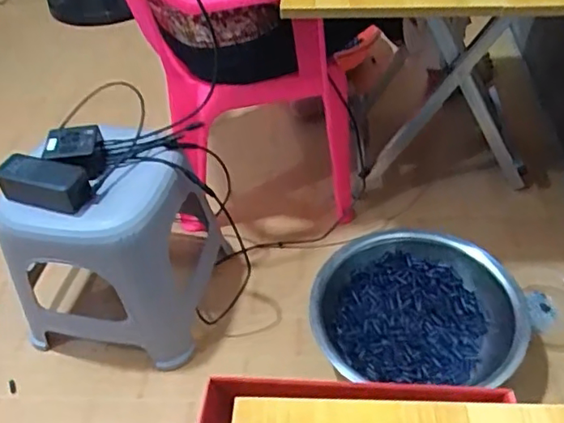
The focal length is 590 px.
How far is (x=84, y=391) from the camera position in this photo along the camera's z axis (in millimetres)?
1007

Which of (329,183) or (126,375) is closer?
(126,375)

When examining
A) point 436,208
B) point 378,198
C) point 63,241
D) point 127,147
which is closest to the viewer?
point 63,241

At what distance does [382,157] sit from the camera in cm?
119.9

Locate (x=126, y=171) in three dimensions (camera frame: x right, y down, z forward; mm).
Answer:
(-245, -63, 925)

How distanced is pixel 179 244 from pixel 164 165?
12.37 inches

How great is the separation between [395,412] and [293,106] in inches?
46.45

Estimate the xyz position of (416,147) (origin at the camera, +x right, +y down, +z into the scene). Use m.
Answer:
(0.326, -0.154, 1.416)

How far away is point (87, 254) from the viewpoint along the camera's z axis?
0.860 meters

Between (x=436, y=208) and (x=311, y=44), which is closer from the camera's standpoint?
(x=311, y=44)

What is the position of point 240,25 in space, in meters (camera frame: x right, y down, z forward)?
(-0.067, -0.298, 0.937)

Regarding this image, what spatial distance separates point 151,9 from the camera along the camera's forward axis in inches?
39.90

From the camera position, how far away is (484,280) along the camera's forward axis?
3.361 feet

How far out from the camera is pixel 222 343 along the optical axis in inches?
41.29

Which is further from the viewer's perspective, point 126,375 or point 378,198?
point 378,198

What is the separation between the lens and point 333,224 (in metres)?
1.193

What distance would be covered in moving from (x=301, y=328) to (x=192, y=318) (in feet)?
0.676

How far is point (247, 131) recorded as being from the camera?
152.8cm

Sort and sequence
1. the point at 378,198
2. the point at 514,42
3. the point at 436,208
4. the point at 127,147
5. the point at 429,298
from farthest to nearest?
the point at 514,42
the point at 378,198
the point at 436,208
the point at 429,298
the point at 127,147

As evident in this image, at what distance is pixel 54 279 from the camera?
118.6cm

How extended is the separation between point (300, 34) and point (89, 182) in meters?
0.388

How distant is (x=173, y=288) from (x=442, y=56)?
74.9 centimetres

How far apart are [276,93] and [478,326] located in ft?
1.779
